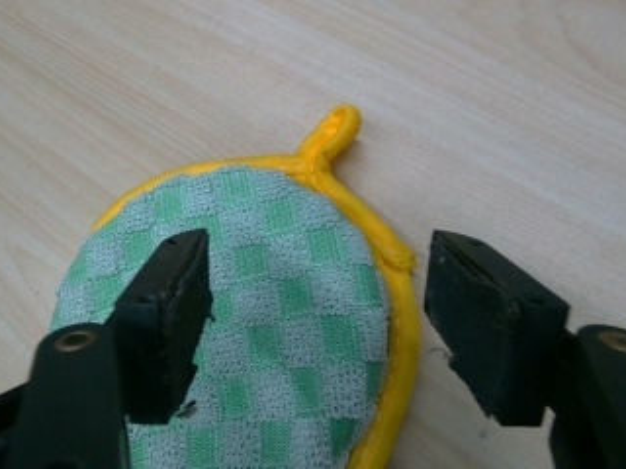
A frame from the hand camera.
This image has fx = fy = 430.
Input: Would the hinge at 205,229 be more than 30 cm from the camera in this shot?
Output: no hinge in this image
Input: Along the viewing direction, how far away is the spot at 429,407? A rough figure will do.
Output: 13 cm
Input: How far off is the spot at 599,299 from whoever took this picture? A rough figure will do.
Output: 13 cm
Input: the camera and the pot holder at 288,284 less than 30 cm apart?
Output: yes
